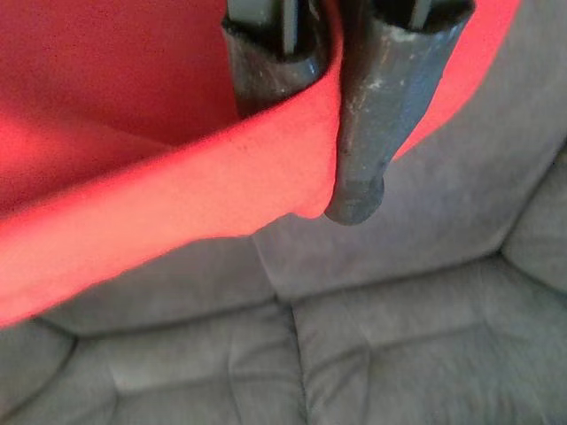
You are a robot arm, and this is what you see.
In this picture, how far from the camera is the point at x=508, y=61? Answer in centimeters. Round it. 38
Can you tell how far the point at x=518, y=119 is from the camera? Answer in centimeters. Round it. 44
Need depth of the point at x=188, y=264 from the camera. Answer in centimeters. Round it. 59
